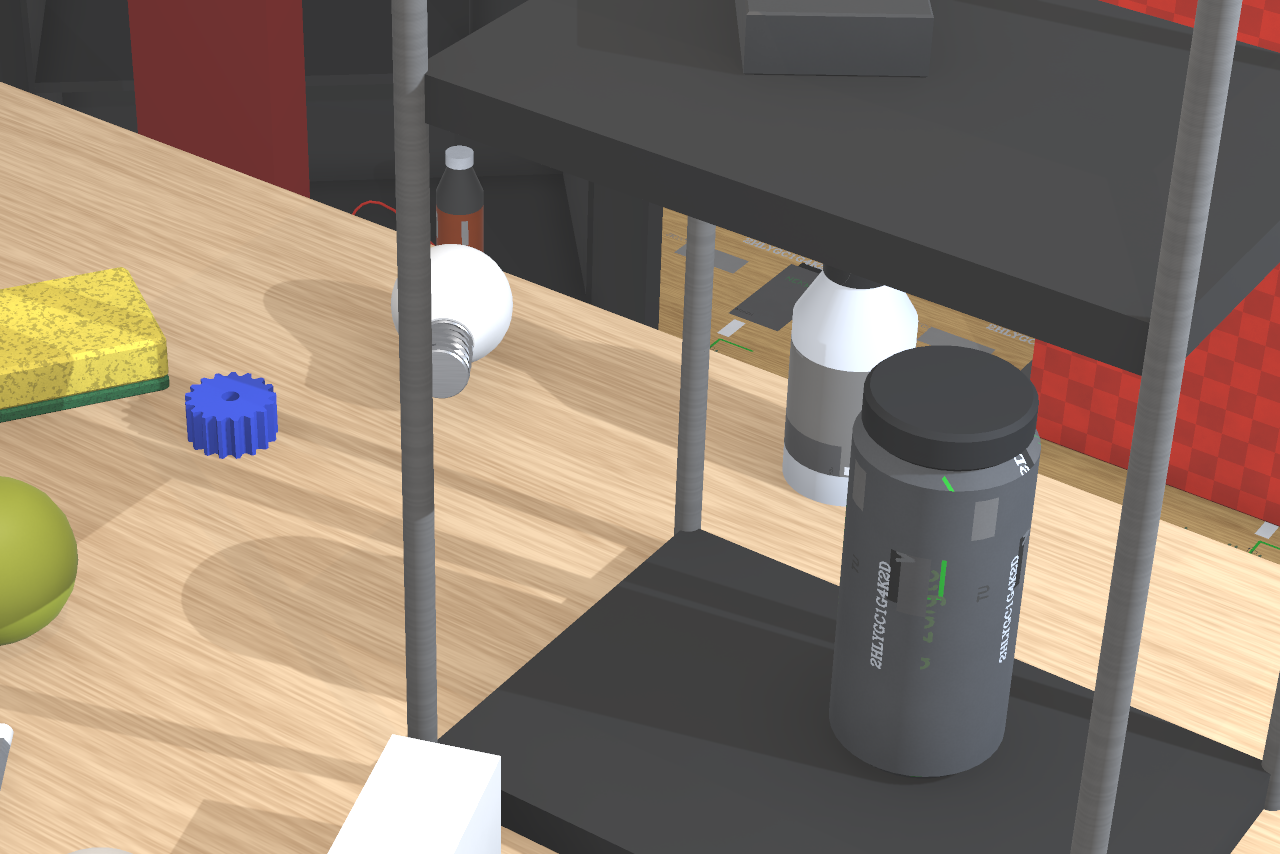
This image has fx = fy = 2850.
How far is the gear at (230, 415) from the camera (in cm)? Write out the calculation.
True size ≈ 3.9 cm
Endpoints: (186, 418), (276, 413)
Size in the image = sqrt((276 - 186)^2 + (418 - 413)^2) = 90 px
Distance from the camera = focal length * true size / size in the image = 2850 * 3.9 / 90 = 123.5 cm
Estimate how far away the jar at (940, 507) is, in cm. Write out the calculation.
True size ≈ 15.7 cm
Endpoints: (917, 777), (954, 346)
Size in the image = sqrt((954 - 917)^2 + (777 - 346)^2) = 433 px
Distance from the camera = focal length * true size / size in the image = 2850 * 15.7 / 433 = 103.3 cm
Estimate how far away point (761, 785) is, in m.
1.026
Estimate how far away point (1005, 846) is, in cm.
100.3
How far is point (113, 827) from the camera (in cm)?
102.3
